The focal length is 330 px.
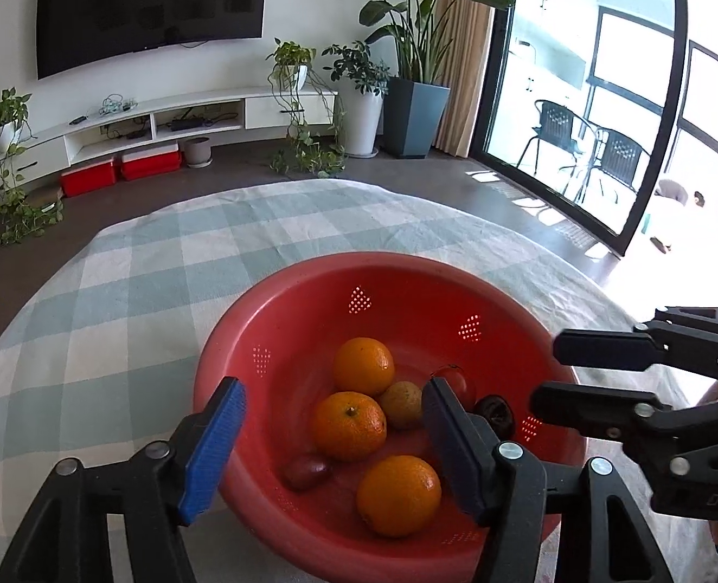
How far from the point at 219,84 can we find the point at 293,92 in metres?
0.585

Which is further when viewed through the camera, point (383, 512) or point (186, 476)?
point (383, 512)

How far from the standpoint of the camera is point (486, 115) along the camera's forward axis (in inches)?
103.15

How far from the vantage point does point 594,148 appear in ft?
6.273

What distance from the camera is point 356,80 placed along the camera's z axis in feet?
6.701

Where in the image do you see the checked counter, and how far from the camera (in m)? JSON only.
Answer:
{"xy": [127, 276], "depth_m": 0.257}

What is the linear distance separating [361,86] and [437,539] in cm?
247.8

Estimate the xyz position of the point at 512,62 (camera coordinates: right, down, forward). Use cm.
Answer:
(142.2, -205.5, 225.8)

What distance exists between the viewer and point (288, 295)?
7.63 inches

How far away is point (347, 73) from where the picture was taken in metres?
2.075

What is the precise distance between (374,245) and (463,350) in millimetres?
165

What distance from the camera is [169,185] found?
5.600 feet

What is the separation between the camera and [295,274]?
0.660 feet

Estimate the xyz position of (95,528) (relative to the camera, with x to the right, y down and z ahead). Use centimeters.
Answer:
(-5.9, 5.4, 4.3)

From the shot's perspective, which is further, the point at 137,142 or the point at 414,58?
the point at 414,58

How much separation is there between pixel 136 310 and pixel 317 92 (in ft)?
7.215

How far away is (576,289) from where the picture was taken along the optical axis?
0.348 metres

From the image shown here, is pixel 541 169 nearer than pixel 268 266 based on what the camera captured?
No
